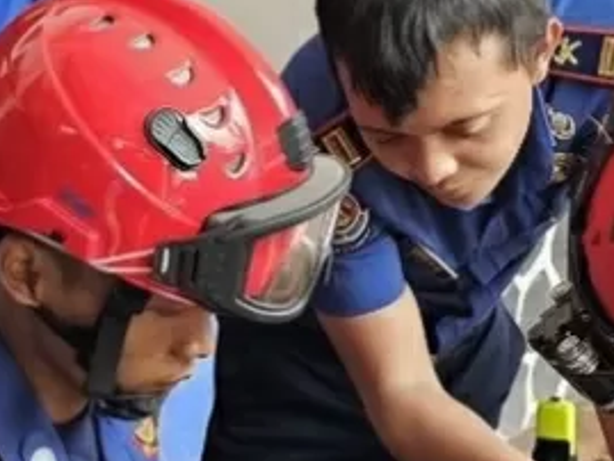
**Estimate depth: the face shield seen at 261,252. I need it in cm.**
157.7 centimeters.

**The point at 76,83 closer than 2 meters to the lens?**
Yes.

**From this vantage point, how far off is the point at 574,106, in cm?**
200.7 centimeters.

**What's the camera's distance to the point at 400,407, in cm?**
190.8 centimeters.

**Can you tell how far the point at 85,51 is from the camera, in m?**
1.558 meters.

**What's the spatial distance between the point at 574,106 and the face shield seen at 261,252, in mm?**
512 millimeters.

